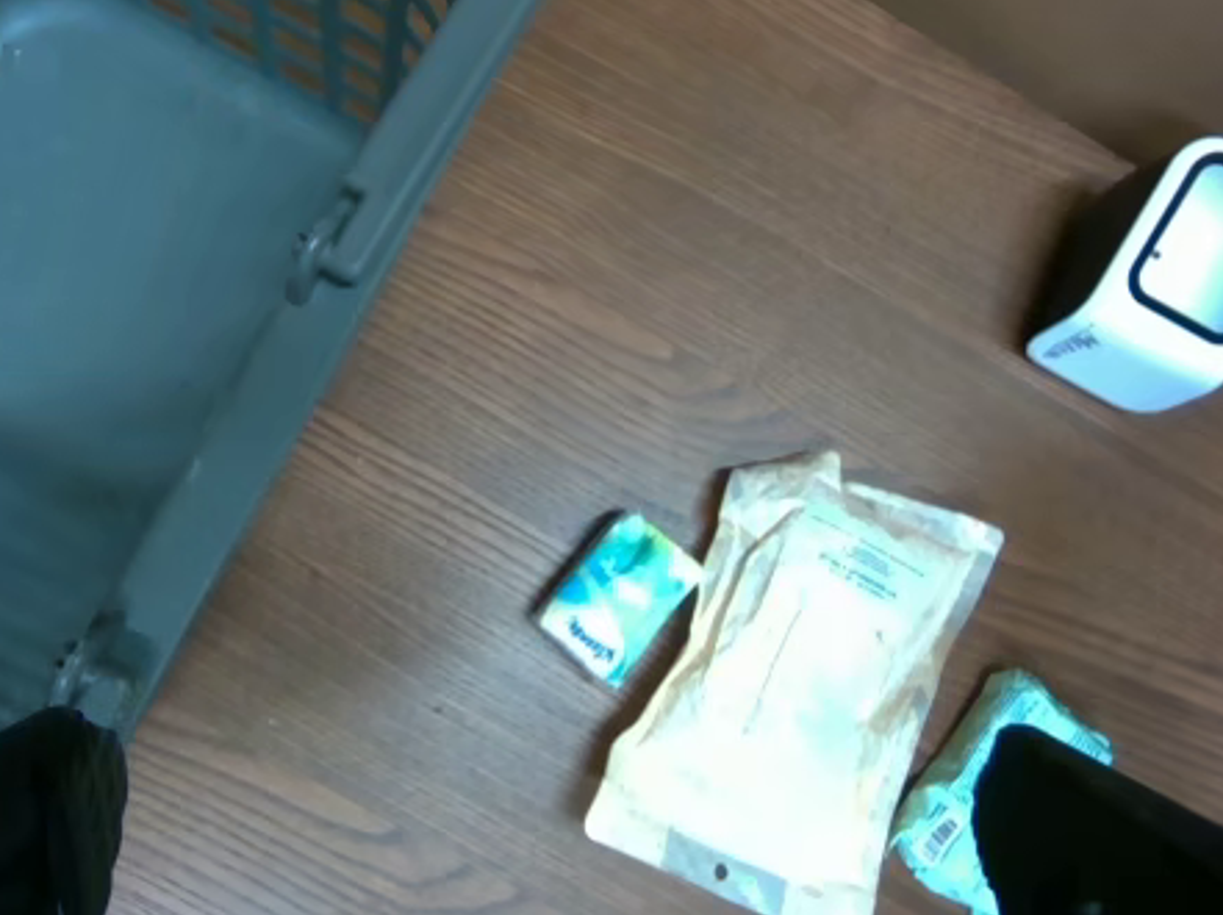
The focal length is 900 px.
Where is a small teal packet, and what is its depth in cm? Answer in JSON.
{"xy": [630, 580], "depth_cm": 44.0}
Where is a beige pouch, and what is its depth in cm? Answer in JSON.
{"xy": [761, 761], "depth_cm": 43.6}
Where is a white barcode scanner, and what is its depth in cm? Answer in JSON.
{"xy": [1191, 245], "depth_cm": 45.9}
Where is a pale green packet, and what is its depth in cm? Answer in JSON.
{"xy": [933, 822], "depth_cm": 45.6}
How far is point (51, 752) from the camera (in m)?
0.086
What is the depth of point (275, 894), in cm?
42.7
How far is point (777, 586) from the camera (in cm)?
44.3
